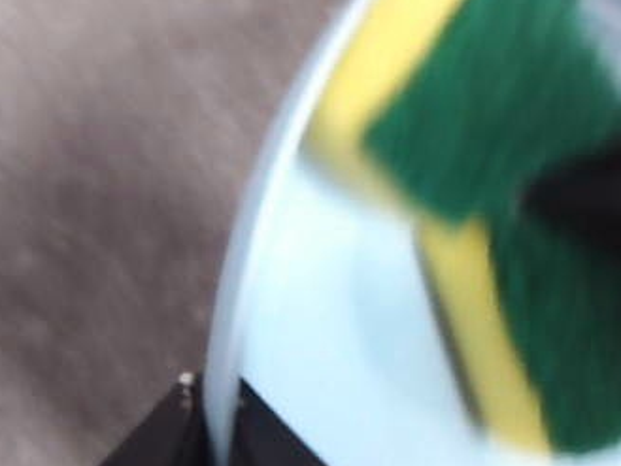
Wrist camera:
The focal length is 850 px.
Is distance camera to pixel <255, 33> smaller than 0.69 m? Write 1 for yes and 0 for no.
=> 1
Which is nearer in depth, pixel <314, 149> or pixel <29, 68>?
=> Pixel <314, 149>.
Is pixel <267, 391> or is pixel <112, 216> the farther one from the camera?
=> Pixel <112, 216>.
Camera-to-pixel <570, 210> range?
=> Approximately 0.179 m.
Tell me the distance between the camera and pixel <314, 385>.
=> Approximately 0.155 m.
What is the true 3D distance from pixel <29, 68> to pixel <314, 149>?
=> Approximately 0.156 m.
